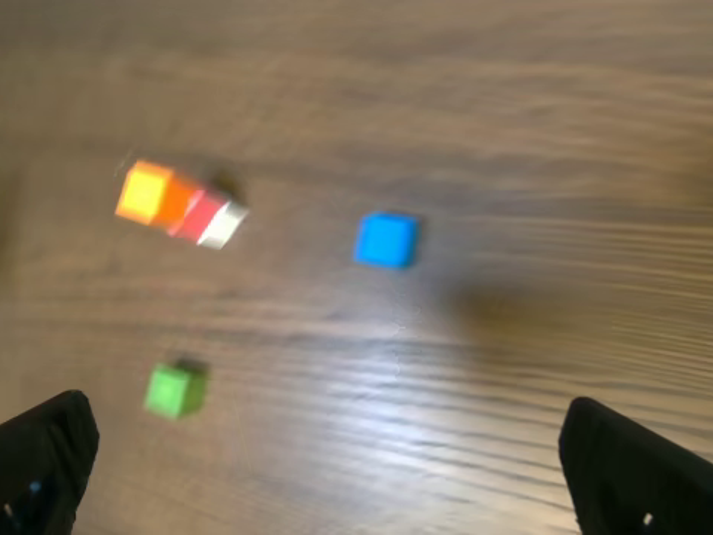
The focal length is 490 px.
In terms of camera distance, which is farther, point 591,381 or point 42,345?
point 42,345

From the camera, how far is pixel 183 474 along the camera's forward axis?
1.054 feet

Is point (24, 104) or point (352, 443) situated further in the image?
point (24, 104)

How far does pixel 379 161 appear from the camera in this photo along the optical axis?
0.316 meters

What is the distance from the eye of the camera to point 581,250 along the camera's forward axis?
278 millimetres

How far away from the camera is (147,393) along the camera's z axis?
33.7cm

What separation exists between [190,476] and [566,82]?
0.346 m

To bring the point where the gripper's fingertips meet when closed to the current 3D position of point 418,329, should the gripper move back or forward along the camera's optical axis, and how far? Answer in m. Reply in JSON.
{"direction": "forward", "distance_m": 0.196}

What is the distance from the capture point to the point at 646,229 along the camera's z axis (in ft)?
0.891

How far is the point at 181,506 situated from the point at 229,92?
0.295m

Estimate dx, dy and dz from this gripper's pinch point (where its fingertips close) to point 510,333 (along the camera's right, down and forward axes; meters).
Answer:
(0.092, 0.008, 0.183)

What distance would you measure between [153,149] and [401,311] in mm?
229

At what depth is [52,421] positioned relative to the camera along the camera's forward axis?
8.1cm

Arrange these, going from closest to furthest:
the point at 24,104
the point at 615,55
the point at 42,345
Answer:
the point at 615,55 < the point at 42,345 < the point at 24,104

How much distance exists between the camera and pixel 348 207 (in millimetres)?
317

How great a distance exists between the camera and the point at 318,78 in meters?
0.339

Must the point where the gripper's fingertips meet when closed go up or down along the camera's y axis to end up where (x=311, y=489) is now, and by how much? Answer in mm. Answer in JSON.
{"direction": "down", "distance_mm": 108}

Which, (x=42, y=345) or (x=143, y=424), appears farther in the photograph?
(x=42, y=345)

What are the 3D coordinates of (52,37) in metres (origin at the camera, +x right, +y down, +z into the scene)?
(-0.271, -0.205, 0.416)

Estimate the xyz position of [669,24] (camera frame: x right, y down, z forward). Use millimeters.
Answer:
(176, -137, 285)

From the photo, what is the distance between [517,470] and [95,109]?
1.338ft

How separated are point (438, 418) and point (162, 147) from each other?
0.913ft

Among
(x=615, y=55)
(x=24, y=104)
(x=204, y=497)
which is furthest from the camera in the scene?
(x=24, y=104)

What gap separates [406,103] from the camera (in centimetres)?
31.9

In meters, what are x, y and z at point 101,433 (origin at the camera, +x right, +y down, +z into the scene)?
(-0.187, 0.122, 0.342)

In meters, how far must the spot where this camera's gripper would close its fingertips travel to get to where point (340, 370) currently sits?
0.208
